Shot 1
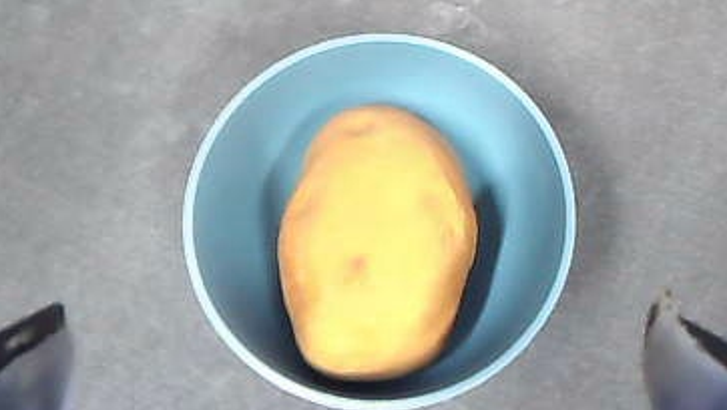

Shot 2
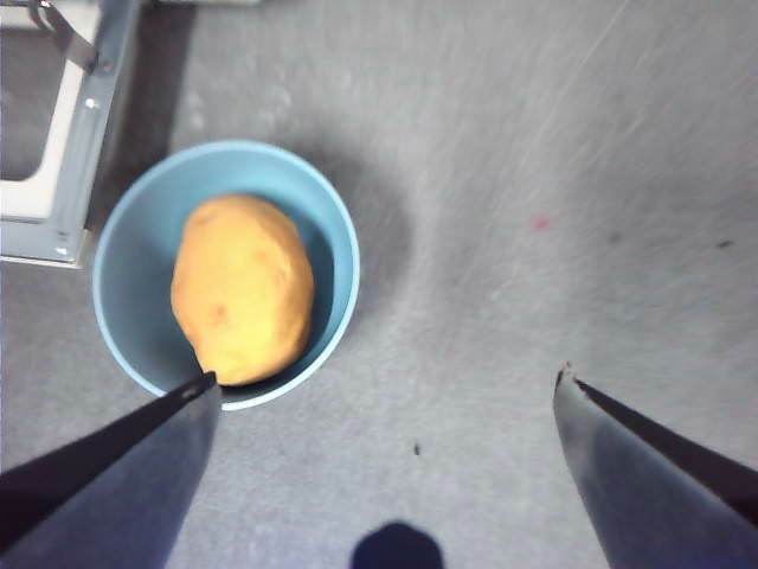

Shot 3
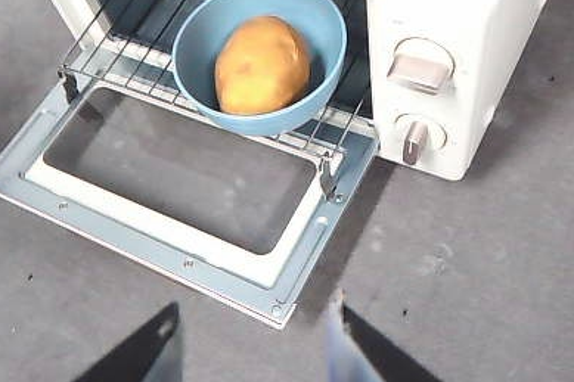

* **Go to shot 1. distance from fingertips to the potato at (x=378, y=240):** 5.5 in
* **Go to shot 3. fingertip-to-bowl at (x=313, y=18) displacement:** 1.6 in right / 0.7 in up / 14.2 in forward
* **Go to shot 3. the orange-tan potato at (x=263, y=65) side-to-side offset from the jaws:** 0.2 in right
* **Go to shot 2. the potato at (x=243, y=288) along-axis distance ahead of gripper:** 4.0 in
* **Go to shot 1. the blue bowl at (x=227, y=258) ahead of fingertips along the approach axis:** 5.8 in
